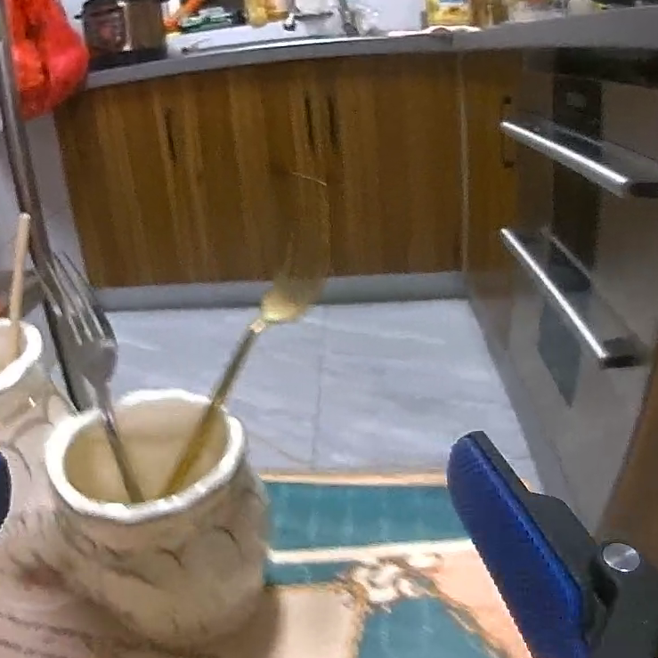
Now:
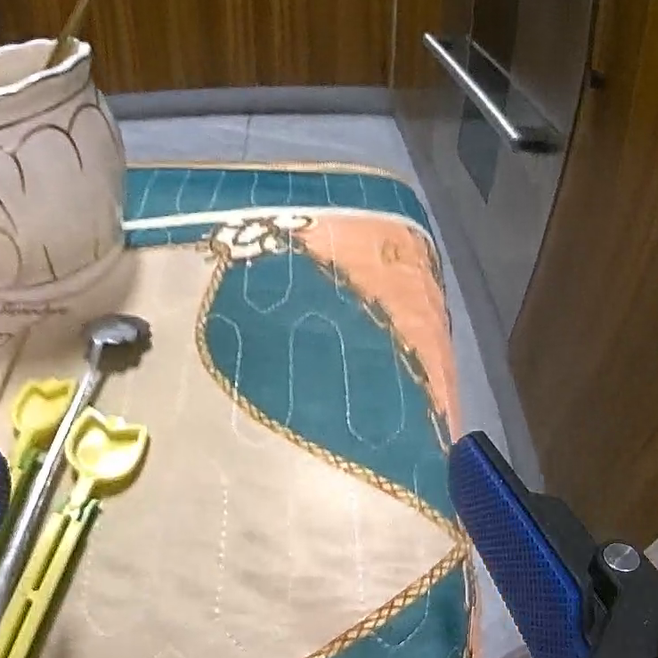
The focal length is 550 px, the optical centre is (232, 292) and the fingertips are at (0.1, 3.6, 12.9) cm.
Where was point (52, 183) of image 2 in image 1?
[210, 570]
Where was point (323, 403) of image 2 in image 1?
out of view
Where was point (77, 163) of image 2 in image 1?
[236, 550]
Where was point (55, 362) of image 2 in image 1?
out of view
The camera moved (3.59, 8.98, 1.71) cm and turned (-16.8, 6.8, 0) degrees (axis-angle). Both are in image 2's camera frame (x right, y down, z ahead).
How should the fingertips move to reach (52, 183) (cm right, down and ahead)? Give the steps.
Match in image 1: (210, 570)
Lens distortion: too large to triangulate
Estimated depth ~ 19.4 cm
Right of the camera ~ -6.7 cm
Down from the camera ~ -4.0 cm
From the fingertips = (right, down, depth) - fingertips = (-6.7, -4.0, 19.4) - (0.1, 3.6, 12.9) = (-6.8, -7.6, 6.5) cm
Would the fingertips close on that exact spot? no
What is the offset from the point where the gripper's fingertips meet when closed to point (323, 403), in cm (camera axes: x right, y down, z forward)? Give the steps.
Match in image 1: out of view, so can't triangulate
Estimated depth ~ 17.9 cm
Right of the camera = (x - centre x) * depth / focal length = (323 - 232) * 17.9 / 550 = 3.0 cm
Down from the camera = (y - centre y) * depth / focal length = (403 - 292) * 17.9 / 550 = 3.6 cm
From the fingertips = (right, down, depth) - fingertips = (3.0, 3.6, 17.9) - (0.1, 3.6, 12.9) = (2.9, 0.0, 5.0) cm
Would the fingertips close on that exact spot? no
